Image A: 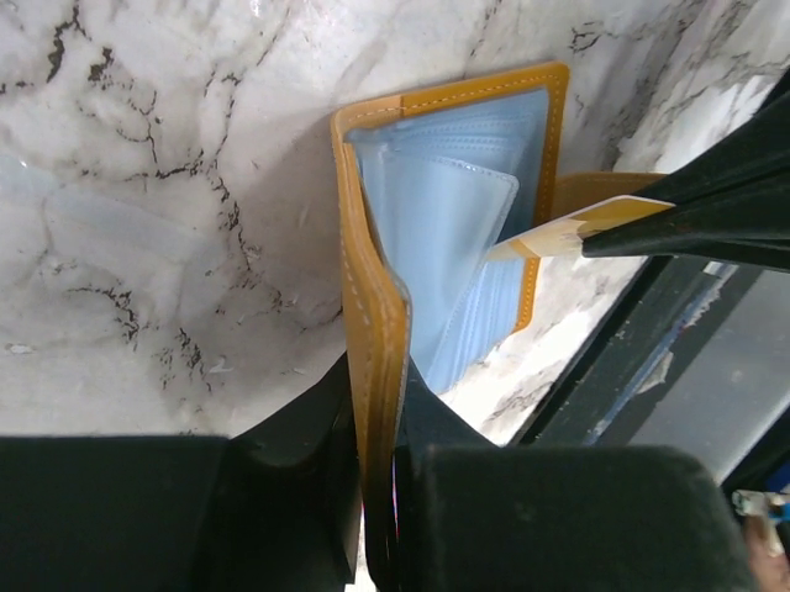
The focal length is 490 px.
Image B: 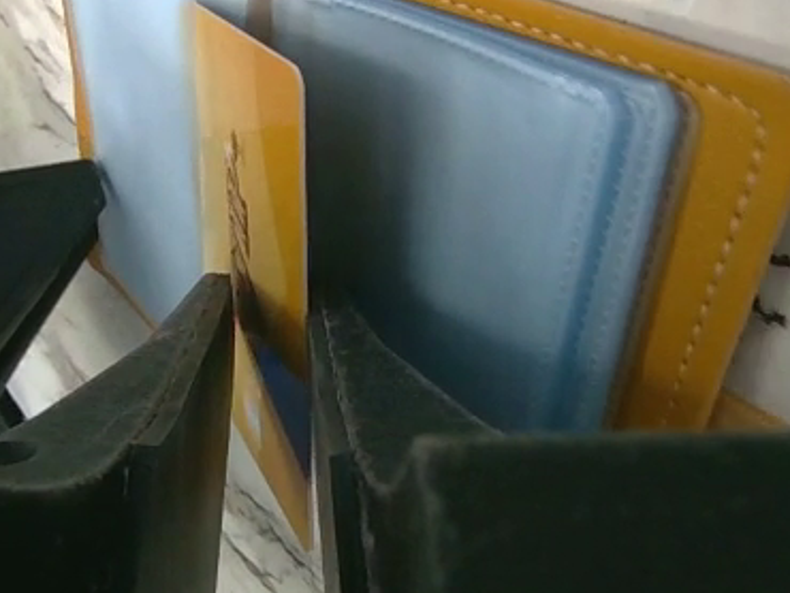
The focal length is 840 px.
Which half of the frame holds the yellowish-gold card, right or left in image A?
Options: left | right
right
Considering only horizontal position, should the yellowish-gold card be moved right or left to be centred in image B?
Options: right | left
right
